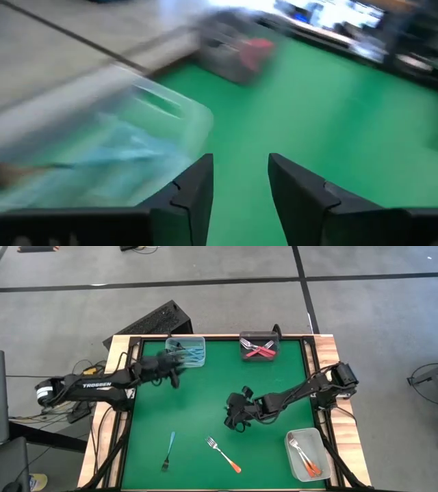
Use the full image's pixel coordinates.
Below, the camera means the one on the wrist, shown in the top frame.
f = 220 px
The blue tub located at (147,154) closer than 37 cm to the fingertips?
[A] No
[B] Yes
B
